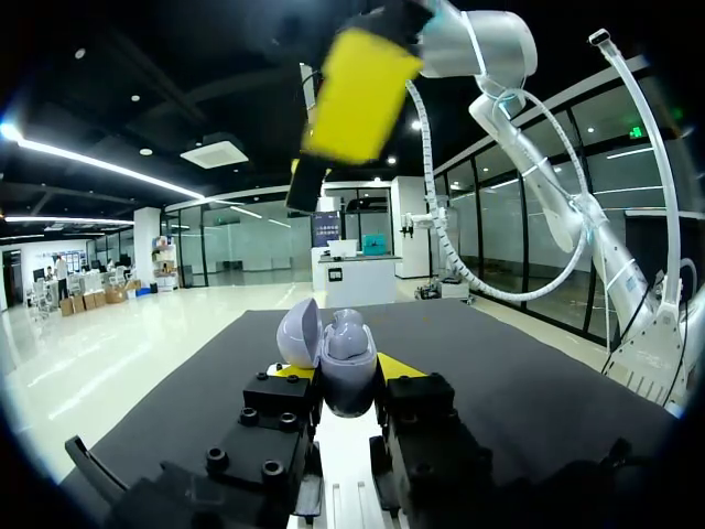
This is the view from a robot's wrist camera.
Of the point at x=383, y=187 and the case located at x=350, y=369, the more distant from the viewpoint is the point at x=383, y=187.
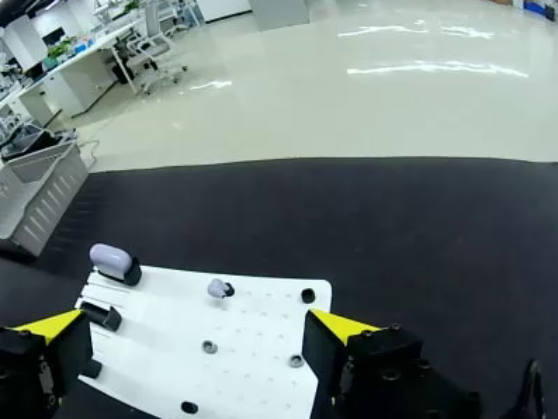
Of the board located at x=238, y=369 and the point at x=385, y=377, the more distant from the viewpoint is the board located at x=238, y=369.
